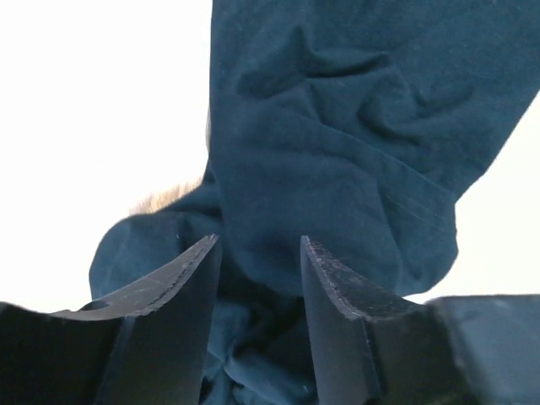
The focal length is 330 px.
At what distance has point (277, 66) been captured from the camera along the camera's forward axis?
0.186m

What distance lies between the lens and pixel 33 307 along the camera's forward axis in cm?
28.5

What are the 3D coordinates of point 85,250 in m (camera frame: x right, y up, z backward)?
(-0.148, -0.034, -0.259)

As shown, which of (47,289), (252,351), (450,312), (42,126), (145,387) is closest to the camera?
(450,312)

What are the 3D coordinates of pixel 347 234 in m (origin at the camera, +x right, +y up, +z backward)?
(0.041, -0.015, -0.180)

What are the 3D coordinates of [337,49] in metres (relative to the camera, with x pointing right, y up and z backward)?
(0.036, 0.086, -0.179)

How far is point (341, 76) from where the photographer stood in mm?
185

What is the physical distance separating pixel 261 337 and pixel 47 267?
0.676ft

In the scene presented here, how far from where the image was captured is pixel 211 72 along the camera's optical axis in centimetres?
20.0

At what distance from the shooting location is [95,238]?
0.835ft

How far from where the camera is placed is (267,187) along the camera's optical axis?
189mm

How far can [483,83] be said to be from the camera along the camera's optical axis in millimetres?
181

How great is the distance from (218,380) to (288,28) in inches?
9.61

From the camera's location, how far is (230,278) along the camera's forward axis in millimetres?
188

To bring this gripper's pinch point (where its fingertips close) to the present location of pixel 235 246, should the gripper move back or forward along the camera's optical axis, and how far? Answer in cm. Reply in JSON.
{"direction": "forward", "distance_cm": 3.9}

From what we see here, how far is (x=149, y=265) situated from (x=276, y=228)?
0.245 feet

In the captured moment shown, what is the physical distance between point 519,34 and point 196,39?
0.589 ft

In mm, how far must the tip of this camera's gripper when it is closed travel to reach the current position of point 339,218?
54

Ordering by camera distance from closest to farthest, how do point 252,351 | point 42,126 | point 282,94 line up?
point 252,351, point 282,94, point 42,126

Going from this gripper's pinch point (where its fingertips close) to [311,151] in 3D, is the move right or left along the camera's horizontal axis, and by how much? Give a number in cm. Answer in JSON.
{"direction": "right", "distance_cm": 2.8}

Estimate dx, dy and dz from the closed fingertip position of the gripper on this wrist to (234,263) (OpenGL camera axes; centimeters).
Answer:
(-1.6, -1.6, -4.0)

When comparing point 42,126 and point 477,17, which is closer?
point 477,17

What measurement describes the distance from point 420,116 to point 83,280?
27.7 centimetres

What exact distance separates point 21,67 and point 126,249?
14.3 centimetres

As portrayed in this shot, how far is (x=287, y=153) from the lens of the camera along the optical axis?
18.8 cm

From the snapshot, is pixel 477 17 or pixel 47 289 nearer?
pixel 477 17

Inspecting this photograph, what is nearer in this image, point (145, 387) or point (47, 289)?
point (145, 387)
